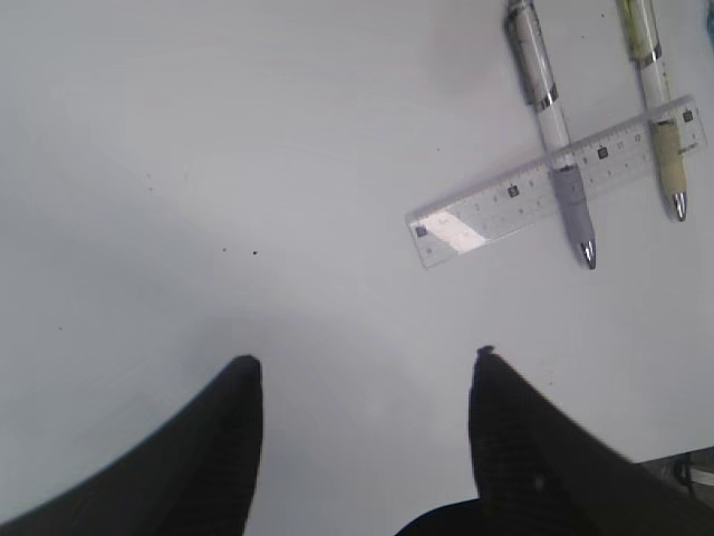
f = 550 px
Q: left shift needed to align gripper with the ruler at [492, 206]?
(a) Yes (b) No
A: b
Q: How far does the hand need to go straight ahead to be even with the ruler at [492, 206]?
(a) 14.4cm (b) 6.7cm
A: a
